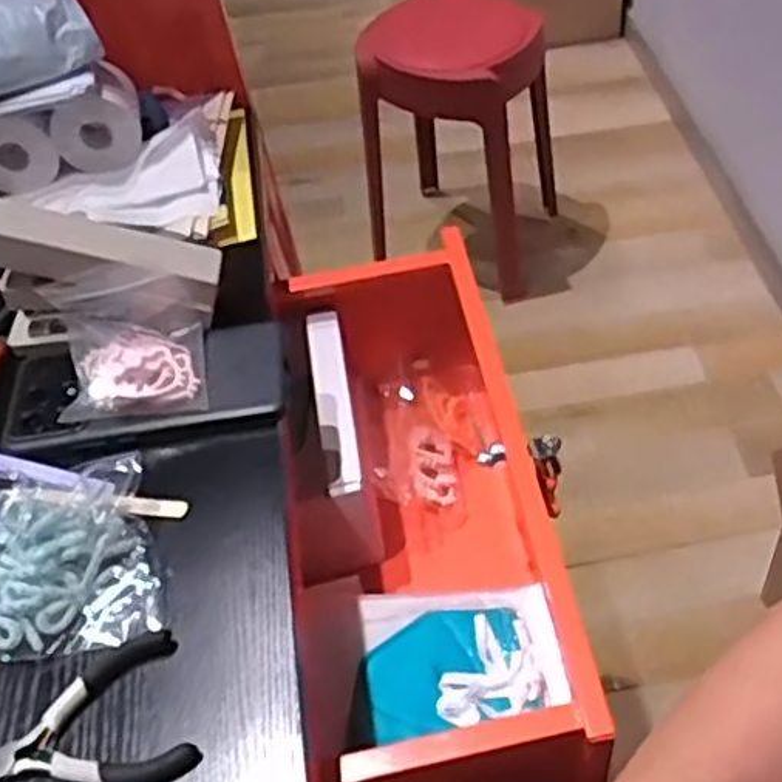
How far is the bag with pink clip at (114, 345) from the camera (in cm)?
50.7
